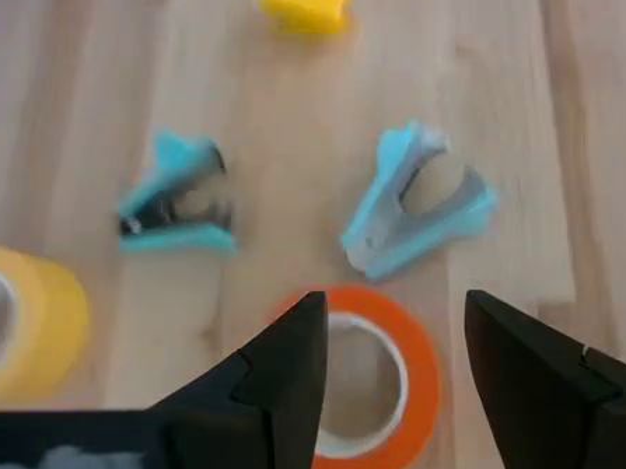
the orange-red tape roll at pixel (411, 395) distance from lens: 145 millimeters.
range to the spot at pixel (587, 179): 156 millimeters.
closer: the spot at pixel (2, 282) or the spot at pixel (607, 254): The spot at pixel (607, 254).
